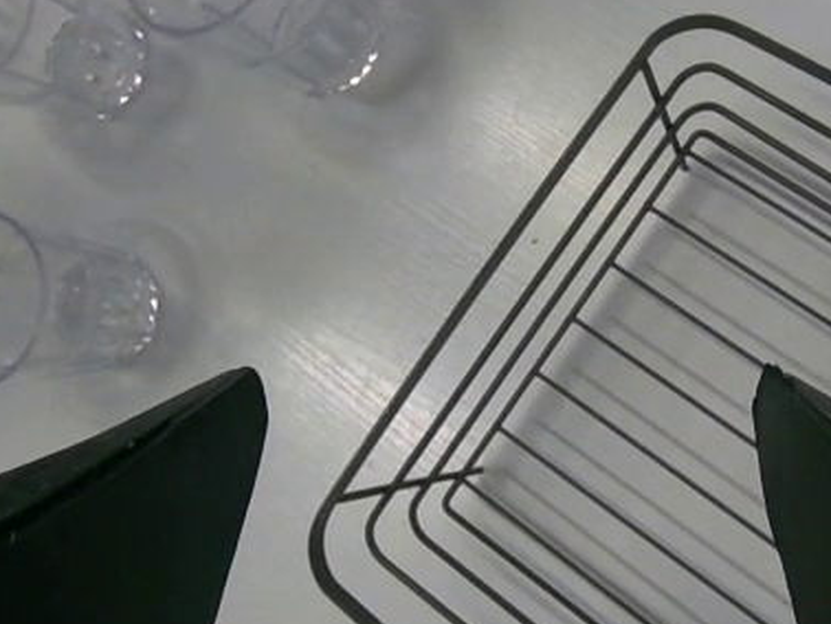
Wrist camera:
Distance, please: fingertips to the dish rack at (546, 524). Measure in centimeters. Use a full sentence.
The Euclidean distance from the gripper fingertips to the dish rack at (546, 524) is 27.6cm.
